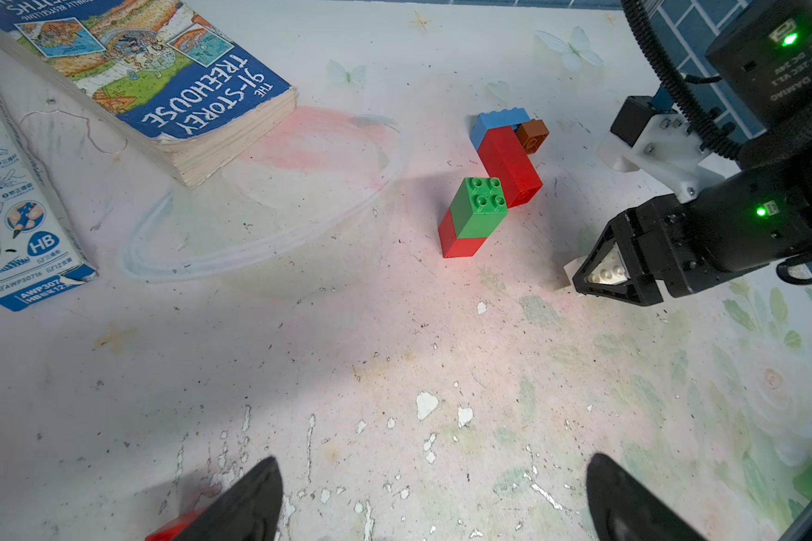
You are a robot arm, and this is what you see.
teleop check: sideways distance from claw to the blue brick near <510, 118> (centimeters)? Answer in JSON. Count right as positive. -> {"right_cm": 8.7}
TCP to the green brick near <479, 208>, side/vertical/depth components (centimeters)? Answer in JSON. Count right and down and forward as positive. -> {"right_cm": 3.5, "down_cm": -2.6, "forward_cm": 17.9}
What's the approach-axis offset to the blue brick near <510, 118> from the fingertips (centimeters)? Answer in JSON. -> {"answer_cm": 33.3}
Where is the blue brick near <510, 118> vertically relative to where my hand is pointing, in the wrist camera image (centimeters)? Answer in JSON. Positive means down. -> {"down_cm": -8.5}
